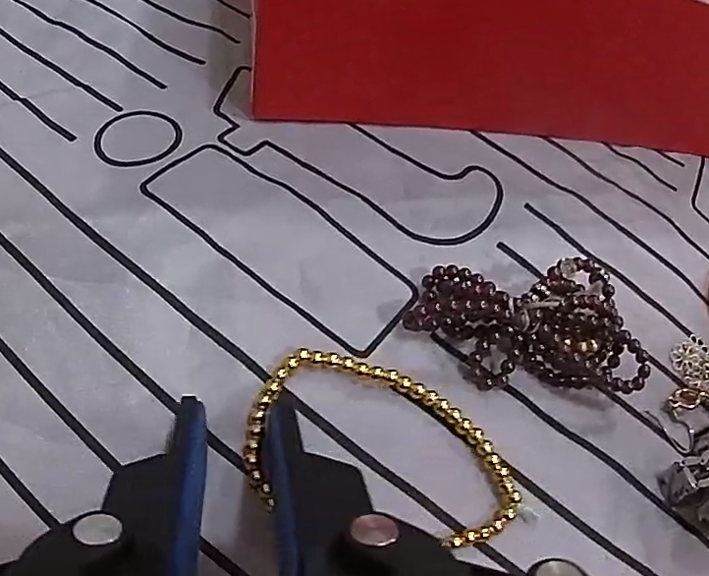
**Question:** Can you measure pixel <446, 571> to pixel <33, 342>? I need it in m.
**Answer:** 0.104 m

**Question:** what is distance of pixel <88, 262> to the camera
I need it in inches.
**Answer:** 5.5 in

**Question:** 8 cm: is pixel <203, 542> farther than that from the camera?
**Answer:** yep

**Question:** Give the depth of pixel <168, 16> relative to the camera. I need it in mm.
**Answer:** 208 mm

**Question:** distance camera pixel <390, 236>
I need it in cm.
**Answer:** 16.4 cm

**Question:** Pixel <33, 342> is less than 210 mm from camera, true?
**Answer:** yep

